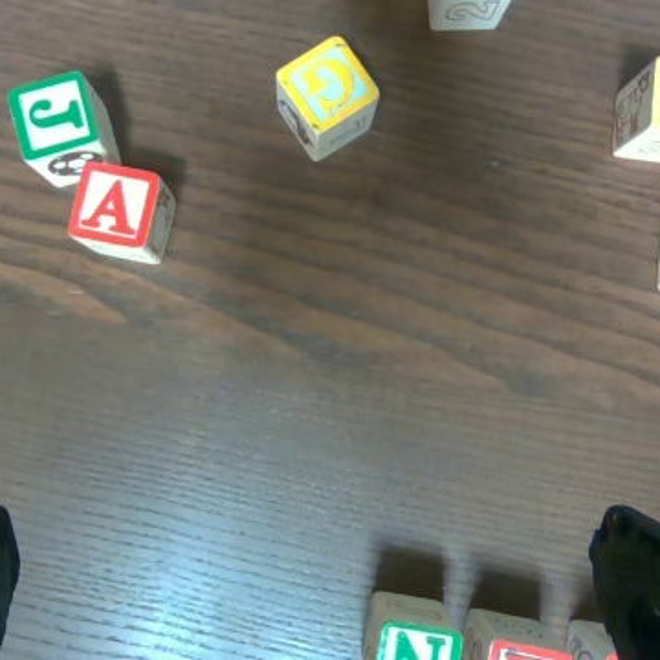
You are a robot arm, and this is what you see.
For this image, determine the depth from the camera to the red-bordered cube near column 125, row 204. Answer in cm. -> approximately 22 centimeters
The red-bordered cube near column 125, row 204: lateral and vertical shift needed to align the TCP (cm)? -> 6 centimeters left, then 2 centimeters up
